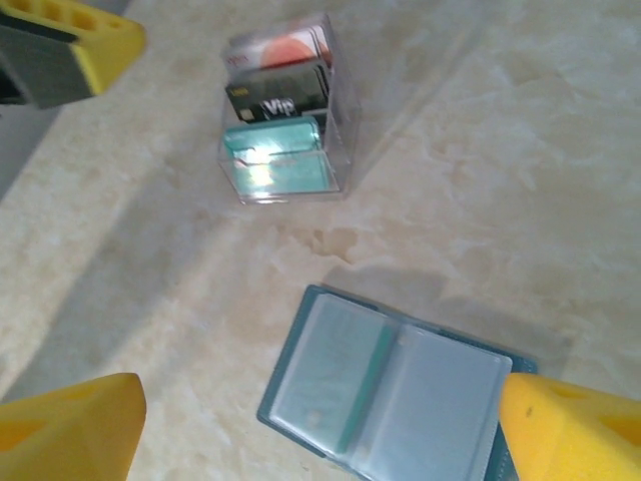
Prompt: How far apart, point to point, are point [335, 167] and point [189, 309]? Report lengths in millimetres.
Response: 175 millimetres

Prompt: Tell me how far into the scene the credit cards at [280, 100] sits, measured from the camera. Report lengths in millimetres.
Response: 322 millimetres

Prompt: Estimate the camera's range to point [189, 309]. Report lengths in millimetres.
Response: 345 millimetres

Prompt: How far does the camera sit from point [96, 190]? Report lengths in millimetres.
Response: 467 millimetres

